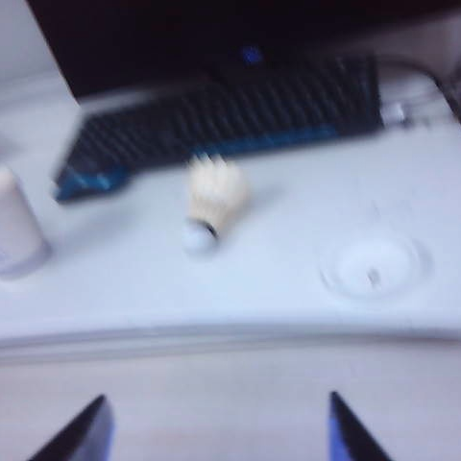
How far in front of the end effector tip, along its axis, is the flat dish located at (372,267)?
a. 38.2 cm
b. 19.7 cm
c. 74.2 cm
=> b.
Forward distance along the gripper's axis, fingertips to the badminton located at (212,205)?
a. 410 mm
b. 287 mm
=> b.
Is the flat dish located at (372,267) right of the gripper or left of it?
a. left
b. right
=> b.
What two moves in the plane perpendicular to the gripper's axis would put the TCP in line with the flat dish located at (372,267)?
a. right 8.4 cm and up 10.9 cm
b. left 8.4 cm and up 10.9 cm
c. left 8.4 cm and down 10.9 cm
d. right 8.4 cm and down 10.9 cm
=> d.
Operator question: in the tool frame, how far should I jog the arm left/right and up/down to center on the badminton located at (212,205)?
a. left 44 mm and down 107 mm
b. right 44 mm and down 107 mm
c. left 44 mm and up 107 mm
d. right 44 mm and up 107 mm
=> a.
